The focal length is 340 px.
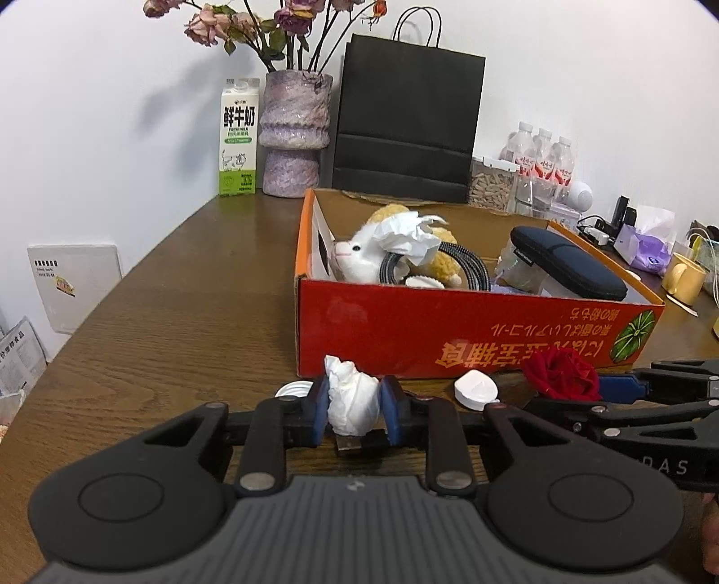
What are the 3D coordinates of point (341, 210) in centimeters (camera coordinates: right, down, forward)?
(-1.9, -10.4, 37.7)

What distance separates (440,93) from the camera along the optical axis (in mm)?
510

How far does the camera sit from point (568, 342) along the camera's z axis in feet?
0.703

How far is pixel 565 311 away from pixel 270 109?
1.815 feet

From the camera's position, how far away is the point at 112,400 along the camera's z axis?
0.166 m

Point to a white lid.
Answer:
[295, 389]

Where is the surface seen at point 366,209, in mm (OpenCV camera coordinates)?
(10, -106, 380)

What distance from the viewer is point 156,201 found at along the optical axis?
0.680 metres

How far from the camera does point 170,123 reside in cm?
59.2

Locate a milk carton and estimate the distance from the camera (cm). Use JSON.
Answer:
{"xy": [238, 135], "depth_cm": 54.1}

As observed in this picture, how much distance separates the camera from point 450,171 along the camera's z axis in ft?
1.909

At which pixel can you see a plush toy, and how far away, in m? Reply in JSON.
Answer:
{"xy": [360, 252], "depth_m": 0.278}

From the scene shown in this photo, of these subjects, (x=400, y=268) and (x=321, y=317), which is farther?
(x=400, y=268)

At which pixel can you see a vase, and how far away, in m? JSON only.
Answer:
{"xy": [295, 135], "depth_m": 0.526}

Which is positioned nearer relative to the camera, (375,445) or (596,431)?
(596,431)

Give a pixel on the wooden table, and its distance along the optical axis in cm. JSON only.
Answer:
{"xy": [180, 324], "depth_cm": 24.3}

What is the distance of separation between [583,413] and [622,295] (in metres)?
0.179

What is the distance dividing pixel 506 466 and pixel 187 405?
0.581 feet

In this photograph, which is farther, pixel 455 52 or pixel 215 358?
pixel 455 52

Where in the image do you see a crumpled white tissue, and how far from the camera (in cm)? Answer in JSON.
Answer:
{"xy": [351, 398], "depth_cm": 14.1}

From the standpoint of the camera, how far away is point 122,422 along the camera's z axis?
154 mm

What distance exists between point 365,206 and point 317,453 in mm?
288

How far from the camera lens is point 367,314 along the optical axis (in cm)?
18.4
